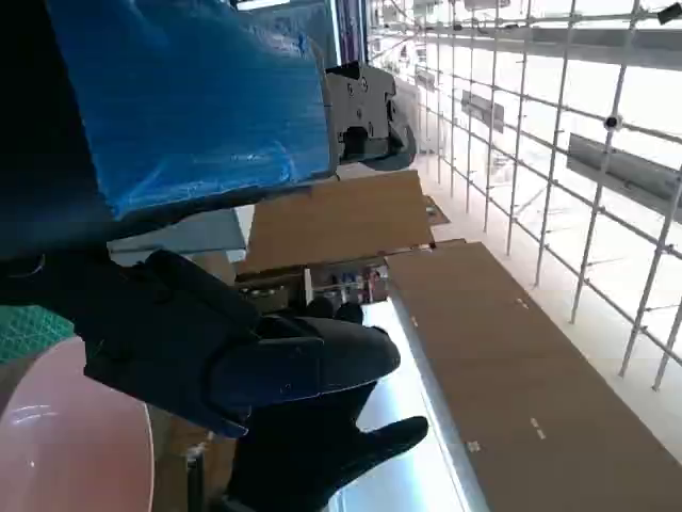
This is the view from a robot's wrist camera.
In camera coordinates, the bowl located at (64, 437) has a depth of 1.3 ft.
The range from the camera to the point at (519, 446) is 6.4 ft.
The distance of the point at (509, 357) from the bowl located at (64, 437) is about 7.8 ft.
Of the point at (509, 357) and the point at (399, 244), the one farther from the camera is the point at (399, 244).
Checking the point at (572, 434) against the point at (574, 22), the one with less depth is the point at (572, 434).
The camera depth at the point at (579, 403) is 7.0 ft.
In this image, the depth of the point at (402, 233) is roughly 11.3 ft.
